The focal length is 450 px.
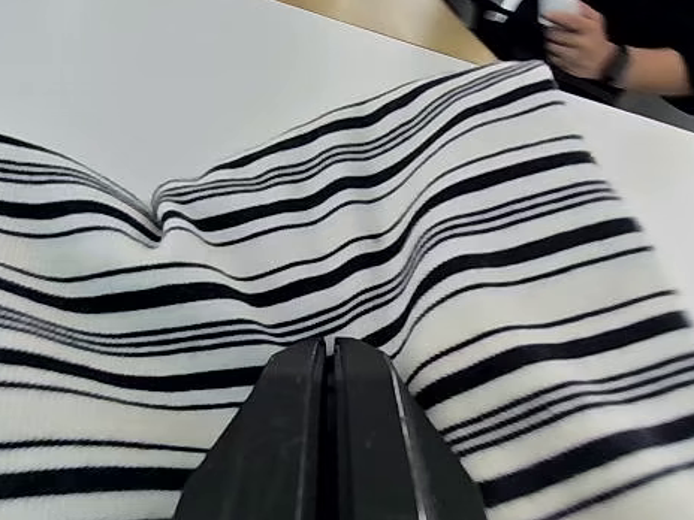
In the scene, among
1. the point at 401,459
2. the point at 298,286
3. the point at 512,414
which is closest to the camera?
the point at 401,459

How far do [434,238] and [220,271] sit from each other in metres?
0.054

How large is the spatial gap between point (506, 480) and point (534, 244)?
57mm

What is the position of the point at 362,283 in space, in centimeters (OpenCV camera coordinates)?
(0.4, 0.6, 11.2)

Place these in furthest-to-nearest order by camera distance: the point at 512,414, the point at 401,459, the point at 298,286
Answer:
the point at 298,286 > the point at 512,414 > the point at 401,459

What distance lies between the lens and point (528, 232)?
111mm

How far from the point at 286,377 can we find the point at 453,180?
0.075 m

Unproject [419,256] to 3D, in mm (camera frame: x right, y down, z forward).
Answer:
(18, -1, 114)

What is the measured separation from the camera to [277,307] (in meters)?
0.107

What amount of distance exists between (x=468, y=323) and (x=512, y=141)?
2.28 inches

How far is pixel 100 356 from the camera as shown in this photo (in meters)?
0.085

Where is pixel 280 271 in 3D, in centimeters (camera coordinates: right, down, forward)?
(-1.7, 0.3, 11.5)

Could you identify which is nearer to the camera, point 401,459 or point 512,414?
point 401,459

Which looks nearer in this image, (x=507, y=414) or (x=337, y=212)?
(x=507, y=414)

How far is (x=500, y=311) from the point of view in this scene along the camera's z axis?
0.096 metres

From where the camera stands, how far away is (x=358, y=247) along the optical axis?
121 millimetres

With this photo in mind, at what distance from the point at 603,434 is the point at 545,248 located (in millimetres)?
47

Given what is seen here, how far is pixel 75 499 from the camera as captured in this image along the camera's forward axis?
0.064 m

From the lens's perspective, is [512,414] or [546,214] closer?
[512,414]

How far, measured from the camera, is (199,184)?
13.4 centimetres

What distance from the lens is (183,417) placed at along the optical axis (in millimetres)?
82

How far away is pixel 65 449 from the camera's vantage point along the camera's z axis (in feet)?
0.225

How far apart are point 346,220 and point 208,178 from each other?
1.70 inches
